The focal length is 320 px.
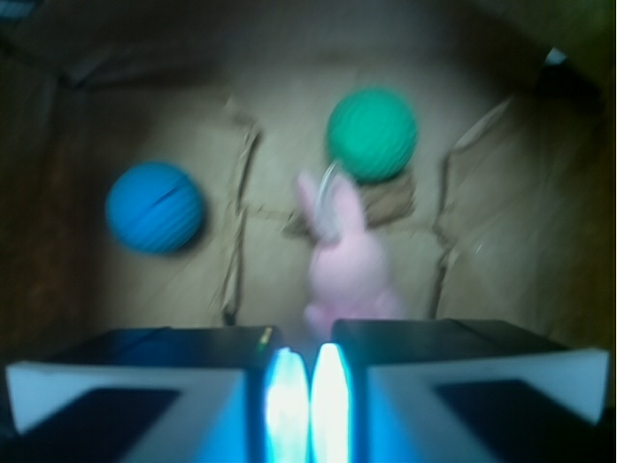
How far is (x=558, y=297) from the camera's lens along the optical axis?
15.1 centimetres

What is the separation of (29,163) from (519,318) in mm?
257

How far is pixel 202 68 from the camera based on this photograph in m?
0.156

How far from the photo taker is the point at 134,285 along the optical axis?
0.541ft

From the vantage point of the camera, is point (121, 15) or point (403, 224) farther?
point (403, 224)

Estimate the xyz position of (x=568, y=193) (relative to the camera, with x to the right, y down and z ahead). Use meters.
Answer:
(0.135, -0.021, 0.145)

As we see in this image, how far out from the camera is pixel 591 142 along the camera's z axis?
0.133 meters

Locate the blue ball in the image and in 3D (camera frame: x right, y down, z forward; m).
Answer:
[154, 207], at (-0.059, -0.012, 0.133)

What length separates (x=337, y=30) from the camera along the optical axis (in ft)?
0.483

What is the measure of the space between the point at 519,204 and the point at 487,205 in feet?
0.056

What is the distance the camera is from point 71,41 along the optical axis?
0.124 m

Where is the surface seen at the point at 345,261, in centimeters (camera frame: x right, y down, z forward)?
(2.2, 1.1, 13.2)

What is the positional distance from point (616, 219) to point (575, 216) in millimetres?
18

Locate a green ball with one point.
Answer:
[372, 133]

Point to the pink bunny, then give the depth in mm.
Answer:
(349, 265), 132 mm

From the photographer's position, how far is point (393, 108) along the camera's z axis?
12.7 centimetres

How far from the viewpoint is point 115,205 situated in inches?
5.27

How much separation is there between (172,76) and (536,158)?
18.8cm
